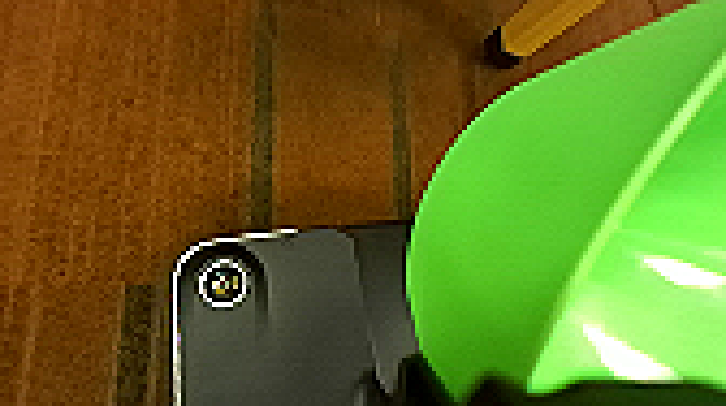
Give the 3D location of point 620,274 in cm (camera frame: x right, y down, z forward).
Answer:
(11.3, 3.1, 17.2)

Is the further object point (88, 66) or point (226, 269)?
point (88, 66)

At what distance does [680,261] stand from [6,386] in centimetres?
86.2

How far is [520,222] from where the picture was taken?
95 mm

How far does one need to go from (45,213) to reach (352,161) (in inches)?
22.41

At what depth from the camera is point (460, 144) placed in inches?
5.04

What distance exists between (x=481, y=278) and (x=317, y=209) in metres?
0.748

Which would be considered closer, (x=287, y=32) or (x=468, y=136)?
(x=468, y=136)

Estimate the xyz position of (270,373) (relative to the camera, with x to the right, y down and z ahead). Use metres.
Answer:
(-0.108, 0.199, 0.457)

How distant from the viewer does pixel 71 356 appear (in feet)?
2.116

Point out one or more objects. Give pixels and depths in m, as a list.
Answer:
- wooden floor (131, 131): 0.729 m
- lime-green bowl (585, 218): 0.079 m

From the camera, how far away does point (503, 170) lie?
106 millimetres

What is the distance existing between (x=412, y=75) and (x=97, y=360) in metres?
0.890

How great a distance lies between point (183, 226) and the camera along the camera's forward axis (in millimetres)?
733

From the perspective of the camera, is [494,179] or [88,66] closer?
[494,179]

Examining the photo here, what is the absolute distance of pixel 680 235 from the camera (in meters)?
0.164

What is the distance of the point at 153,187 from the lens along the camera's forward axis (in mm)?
725

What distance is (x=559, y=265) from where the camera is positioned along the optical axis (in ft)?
0.269
